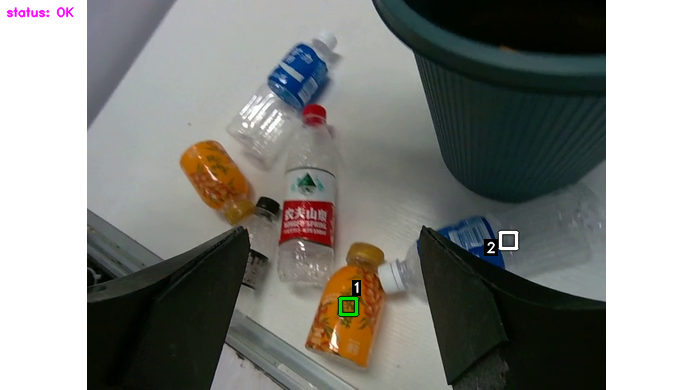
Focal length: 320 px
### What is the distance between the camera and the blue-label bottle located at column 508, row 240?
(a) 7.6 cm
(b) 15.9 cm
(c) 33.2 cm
(c)

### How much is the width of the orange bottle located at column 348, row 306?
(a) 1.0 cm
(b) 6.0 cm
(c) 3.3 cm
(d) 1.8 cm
(b)

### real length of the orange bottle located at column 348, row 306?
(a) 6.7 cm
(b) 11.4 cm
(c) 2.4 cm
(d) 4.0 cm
(b)

